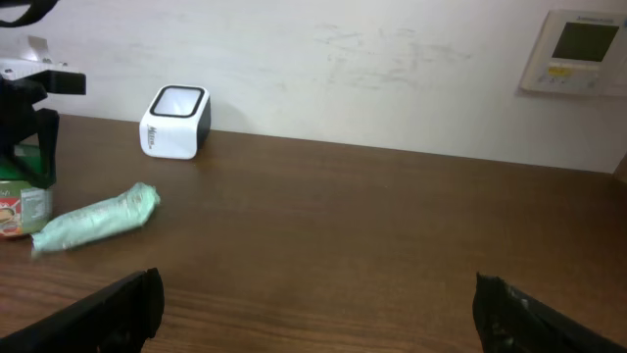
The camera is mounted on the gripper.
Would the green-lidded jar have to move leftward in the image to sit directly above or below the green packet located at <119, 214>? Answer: no
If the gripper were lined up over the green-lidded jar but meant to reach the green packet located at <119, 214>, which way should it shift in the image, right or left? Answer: right
